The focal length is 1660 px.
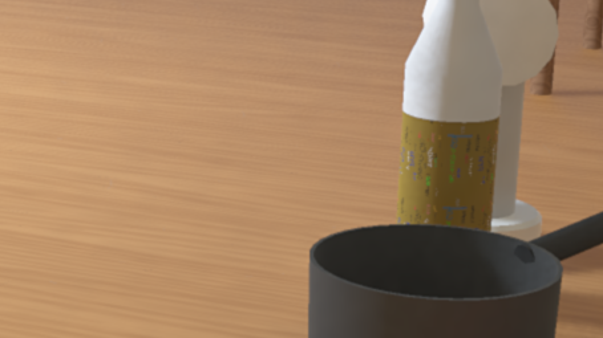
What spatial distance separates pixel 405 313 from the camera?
104.5 cm

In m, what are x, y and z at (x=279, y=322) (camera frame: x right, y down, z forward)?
(-0.017, 0.118, 1.266)

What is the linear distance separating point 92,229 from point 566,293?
42.4cm

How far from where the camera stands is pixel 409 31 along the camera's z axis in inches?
102.33

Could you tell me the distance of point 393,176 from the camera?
67.42 inches

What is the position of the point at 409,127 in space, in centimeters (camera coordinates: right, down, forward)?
(8.4, -3.2, 130.3)

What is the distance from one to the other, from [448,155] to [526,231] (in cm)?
17.9

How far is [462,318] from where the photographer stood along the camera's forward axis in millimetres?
1043

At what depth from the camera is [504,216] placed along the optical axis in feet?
4.760

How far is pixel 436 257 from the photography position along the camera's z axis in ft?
3.953

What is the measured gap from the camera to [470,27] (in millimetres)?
1281

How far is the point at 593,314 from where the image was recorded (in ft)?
4.316

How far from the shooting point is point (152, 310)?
1.279 meters

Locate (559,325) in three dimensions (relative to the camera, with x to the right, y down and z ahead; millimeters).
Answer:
(199, 121, 1288)
